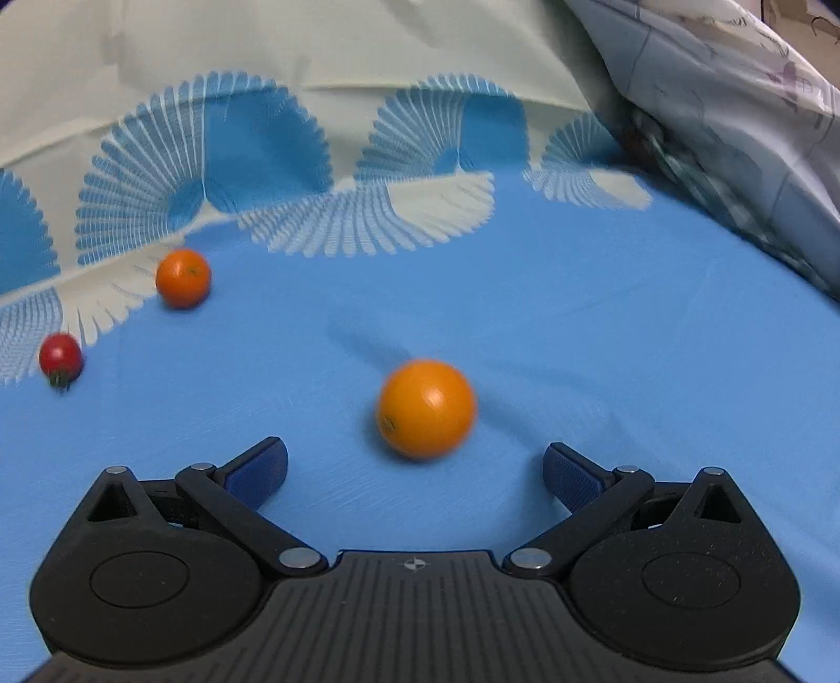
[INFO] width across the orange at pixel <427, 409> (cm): 3
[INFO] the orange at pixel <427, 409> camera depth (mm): 134
